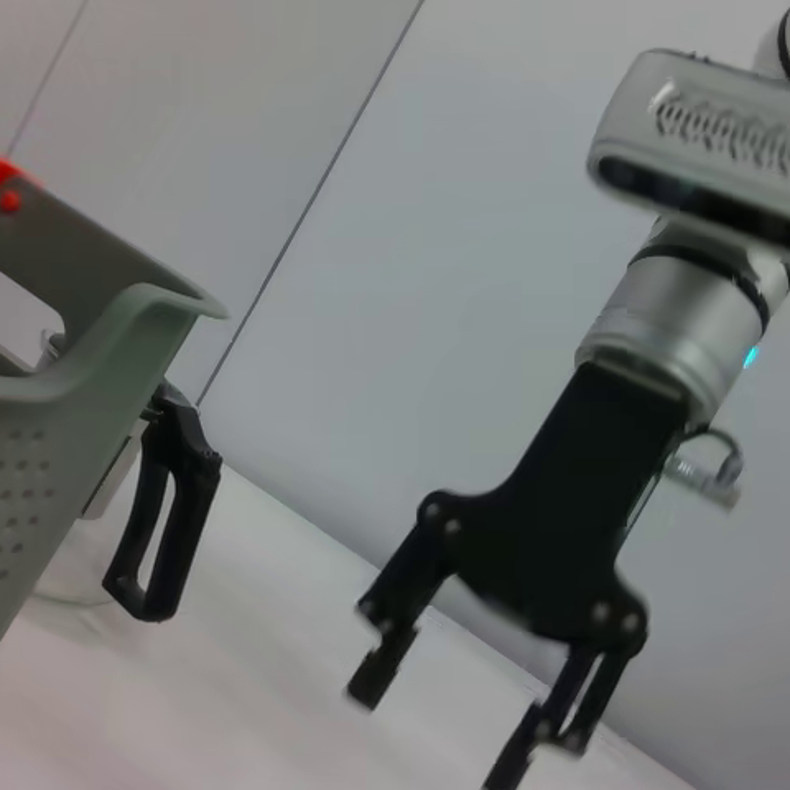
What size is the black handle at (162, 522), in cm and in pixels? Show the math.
Physical span ≈ 10.9 cm
Edges: (138, 618), (193, 408)
Span in pixels = √((193 - 138)² + (618 - 408)²) = 217 px
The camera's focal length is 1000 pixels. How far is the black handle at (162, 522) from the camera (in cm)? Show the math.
Distance from the camera = focal length × physical span / span in pixels = 1000 × 10.9 / 217 = 50.2 cm
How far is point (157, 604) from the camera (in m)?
0.505
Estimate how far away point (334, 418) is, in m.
0.931
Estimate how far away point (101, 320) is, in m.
0.282
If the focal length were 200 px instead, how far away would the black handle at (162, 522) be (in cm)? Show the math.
Distance from the camera = focal length × physical span / span in pixels = 200 × 10.9 / 217 = 10.0 cm
